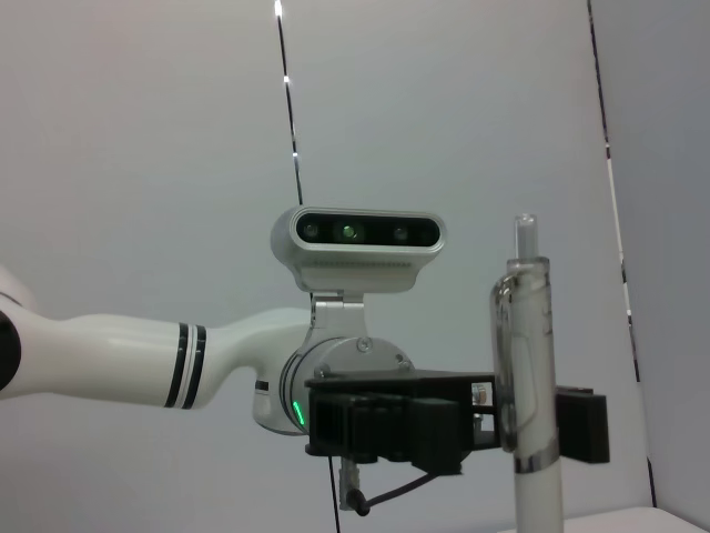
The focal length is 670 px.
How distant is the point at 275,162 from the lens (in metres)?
0.828

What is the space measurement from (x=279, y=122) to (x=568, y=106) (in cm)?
37.0

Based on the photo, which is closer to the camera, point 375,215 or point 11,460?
point 375,215

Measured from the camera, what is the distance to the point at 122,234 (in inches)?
31.29

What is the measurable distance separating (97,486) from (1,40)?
0.525 m

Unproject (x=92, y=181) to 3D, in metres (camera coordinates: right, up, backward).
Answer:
(-0.315, 0.101, -0.791)

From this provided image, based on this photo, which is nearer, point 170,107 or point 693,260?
point 693,260

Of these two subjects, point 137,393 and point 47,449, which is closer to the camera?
point 137,393

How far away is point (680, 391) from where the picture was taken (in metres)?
0.773

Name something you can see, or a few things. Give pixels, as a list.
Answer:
- pen (528, 388)

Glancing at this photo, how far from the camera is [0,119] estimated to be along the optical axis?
0.774 meters

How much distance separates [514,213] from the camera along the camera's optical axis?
2.816 feet

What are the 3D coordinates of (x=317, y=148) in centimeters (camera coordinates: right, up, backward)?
(-5.5, 14.9, -83.5)

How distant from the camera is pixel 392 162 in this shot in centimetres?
84.5

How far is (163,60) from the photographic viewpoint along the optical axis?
814 mm

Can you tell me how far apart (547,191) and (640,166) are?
0.113 metres

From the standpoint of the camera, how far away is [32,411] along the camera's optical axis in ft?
2.534

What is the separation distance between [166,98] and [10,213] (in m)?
0.222
